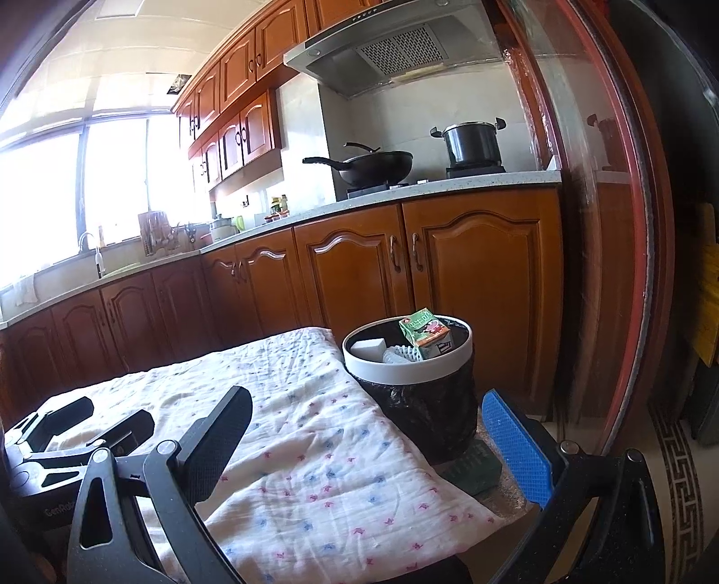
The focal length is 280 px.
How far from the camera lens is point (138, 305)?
120.6 centimetres

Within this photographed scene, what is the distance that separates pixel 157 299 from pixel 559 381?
1.975 meters

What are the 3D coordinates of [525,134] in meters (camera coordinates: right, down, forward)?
(0.721, -0.778, 0.901)

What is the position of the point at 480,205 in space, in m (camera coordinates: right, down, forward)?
(0.304, -0.268, 0.649)

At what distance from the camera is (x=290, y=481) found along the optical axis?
8.24 inches

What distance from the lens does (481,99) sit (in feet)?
3.039

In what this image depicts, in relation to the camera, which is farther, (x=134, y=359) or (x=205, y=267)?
(x=205, y=267)

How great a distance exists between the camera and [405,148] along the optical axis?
1222mm

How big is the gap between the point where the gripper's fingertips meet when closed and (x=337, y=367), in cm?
27.9

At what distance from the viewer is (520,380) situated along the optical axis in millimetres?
737

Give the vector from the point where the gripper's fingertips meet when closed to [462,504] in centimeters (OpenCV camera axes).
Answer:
(7.7, 11.9, 3.9)

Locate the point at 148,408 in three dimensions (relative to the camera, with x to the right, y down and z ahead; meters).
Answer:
(-0.370, 0.172, 0.342)

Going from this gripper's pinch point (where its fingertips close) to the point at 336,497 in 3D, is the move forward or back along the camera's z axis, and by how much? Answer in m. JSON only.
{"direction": "forward", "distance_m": 0.060}

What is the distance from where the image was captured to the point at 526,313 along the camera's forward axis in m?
0.675

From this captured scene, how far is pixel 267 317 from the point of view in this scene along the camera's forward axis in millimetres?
1299

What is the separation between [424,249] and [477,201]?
20.9cm

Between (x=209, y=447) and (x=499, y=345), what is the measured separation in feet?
2.670

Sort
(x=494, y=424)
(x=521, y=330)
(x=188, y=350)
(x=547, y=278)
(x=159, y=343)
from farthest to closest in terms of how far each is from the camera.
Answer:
(x=188, y=350)
(x=159, y=343)
(x=521, y=330)
(x=547, y=278)
(x=494, y=424)

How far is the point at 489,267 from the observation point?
2.279ft

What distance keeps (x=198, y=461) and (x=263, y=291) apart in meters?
1.270

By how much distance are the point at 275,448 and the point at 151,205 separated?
2442 millimetres

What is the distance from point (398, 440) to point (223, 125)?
210.9 centimetres

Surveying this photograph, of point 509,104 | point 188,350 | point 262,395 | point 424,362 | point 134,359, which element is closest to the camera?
point 424,362

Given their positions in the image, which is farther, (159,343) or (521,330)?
(159,343)

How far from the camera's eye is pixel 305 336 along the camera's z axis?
0.574m

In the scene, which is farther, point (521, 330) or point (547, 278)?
point (521, 330)

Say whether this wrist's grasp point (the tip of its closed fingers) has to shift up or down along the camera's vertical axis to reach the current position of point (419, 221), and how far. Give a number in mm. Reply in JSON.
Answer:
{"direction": "up", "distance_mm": 285}
